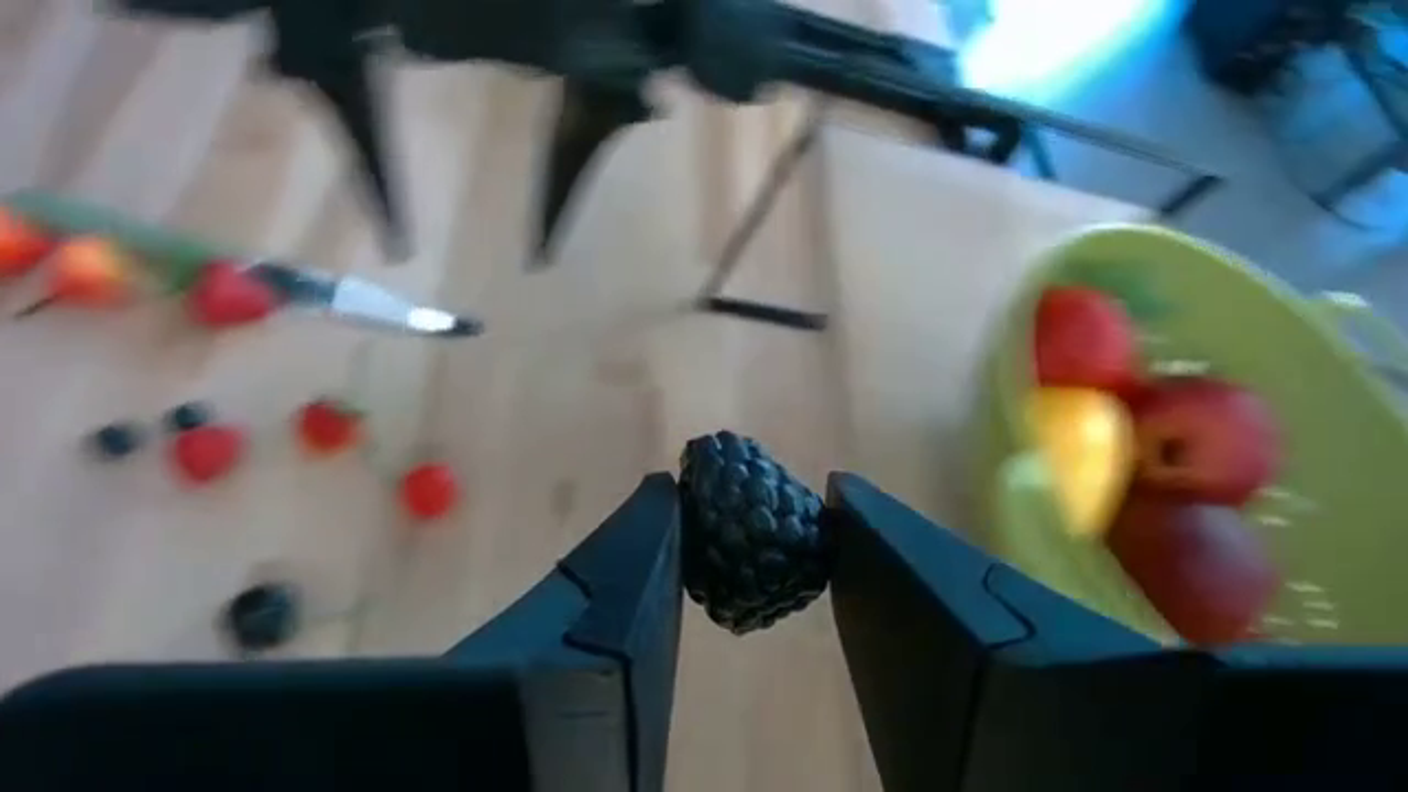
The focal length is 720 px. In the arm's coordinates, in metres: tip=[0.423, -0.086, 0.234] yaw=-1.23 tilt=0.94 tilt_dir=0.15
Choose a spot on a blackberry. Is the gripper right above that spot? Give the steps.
Blackberry: pixel (753, 529)
Spot straight below the gripper: (769, 515)
Offset right in the image ≈ -0.006 m
Offset up in the image ≈ -0.005 m
Image right, in the arm's axes = (cos(yaw), sin(yaw)) = (cos(-1.23), sin(-1.23)) = (0.334, -0.942)
Image up, in the arm's axes = (-sin(yaw), cos(yaw)) = (0.942, 0.334)
Move = offset right × image right + offset up × image up = -0.006 × (0.334, -0.942) + (-0.005) × (0.942, 0.334) = (-0.007, 0.004) m
Goal = tip + move = (0.423, -0.086) + (-0.007, 0.004) = (0.416, -0.082) m
Length of the move = √((-0.007)² + 0.004²) = 0.008 m
Lined up (within 0.02 m)? 0.008 < 0.02, so yes
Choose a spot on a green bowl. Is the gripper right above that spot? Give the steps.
Green bowl: pixel (1288, 375)
Spot straight below the gripper: (769, 515)
Offset right in the image ≈ 0.203 m
Offset up in the image ≈ 0.089 m
Image right, in the arm's axes = (cos(yaw), sin(yaw)) = (cos(-1.23), sin(-1.23)) = (0.334, -0.942)
Image up, in the arm's axes = (-sin(yaw), cos(yaw)) = (0.942, 0.334)
Move = offset right × image right + offset up × image up = 0.203 × (0.334, -0.942) + 0.089 × (0.942, 0.334) = (0.152, -0.162) m
Goal = tip + move = (0.423, -0.086) + (0.152, -0.162) = (0.575, -0.248) m
Length of the move = √(0.152² + (-0.162)²) = 0.222 m
Lined up (within 0.02 m)? 0.222 ≥ 0.02, so no
